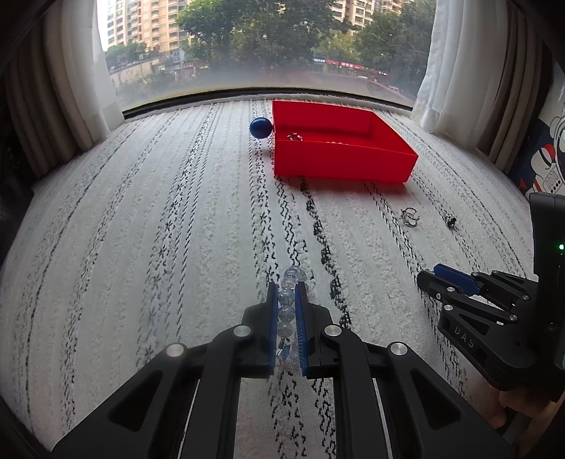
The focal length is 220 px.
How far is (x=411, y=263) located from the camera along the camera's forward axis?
0.643 feet

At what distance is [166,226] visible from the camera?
0.696 feet

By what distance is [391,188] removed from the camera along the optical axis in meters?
0.275

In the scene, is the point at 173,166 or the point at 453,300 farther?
the point at 173,166

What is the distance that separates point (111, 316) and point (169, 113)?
53.6 cm

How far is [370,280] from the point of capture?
18.3 cm

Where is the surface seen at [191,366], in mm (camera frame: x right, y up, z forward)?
(-32, -46, 61)

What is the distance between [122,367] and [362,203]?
0.301 metres

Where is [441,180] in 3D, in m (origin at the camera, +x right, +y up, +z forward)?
(0.295, 0.100, 0.314)

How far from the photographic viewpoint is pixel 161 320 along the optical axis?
148 mm

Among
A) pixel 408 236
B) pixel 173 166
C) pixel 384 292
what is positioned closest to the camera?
pixel 384 292

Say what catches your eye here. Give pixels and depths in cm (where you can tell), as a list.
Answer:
- clear bead bracelet [287, 311]
- blue ball [260, 128]: 28.8 cm

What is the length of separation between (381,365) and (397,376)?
10 mm

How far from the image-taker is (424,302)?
0.167 meters

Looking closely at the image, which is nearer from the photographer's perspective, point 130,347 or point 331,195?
point 130,347

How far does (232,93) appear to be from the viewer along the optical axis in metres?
0.493

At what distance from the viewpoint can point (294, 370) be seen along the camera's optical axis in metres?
0.132

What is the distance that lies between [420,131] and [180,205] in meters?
0.632
